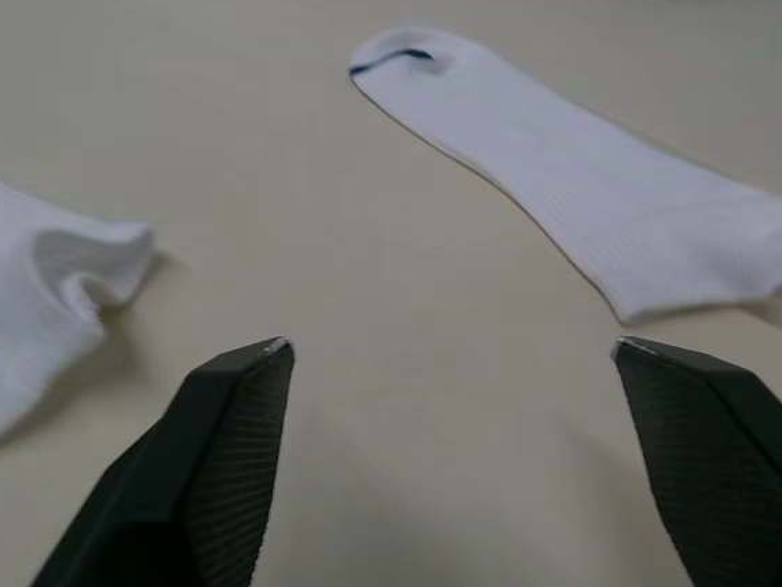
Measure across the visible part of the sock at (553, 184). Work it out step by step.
Physical size ≈ 17.7 cm
Edges: (369, 97), (778, 290)
Size in the image = √((778 - 369)² + (290 - 97)²) = 452 px
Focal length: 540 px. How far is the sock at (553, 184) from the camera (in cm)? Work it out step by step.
Depth = focal length · physical size / size in the image = 540 · 17.7 / 452 = 21.1 cm
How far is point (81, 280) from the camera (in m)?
0.140
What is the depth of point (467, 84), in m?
0.255
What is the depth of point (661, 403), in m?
0.086
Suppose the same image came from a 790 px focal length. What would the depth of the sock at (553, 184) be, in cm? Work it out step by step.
Depth = focal length · physical size / size in the image = 790 · 17.7 / 452 = 30.9 cm
